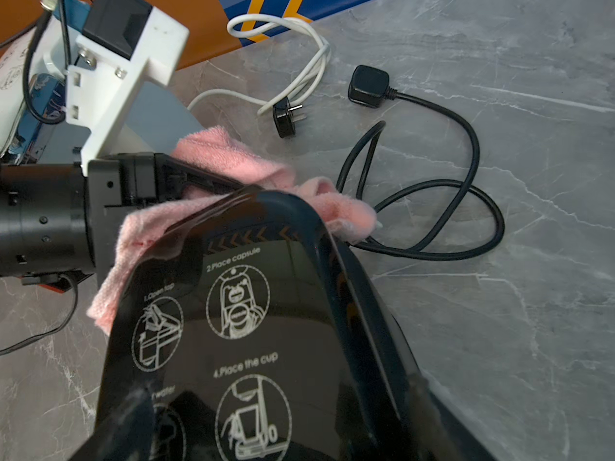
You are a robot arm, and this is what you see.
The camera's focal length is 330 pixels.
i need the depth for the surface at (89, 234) approximately 16.5 centimeters
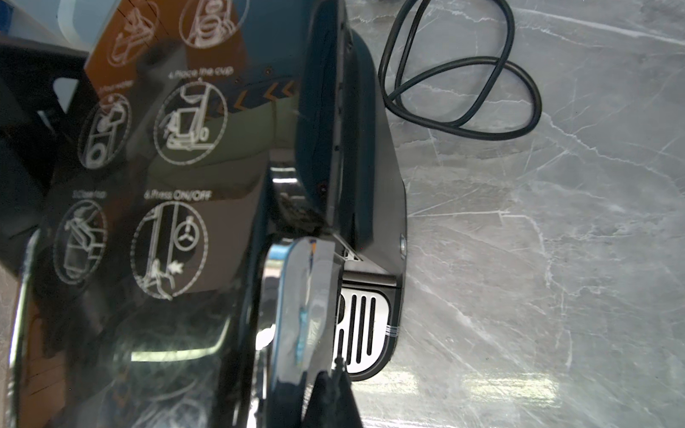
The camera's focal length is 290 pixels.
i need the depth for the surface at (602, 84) approximately 28.3 centimeters
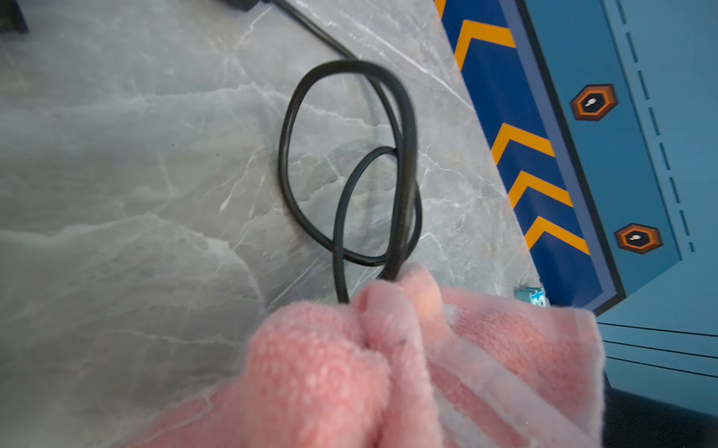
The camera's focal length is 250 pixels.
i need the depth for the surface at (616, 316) approximately 42.7 centimeters
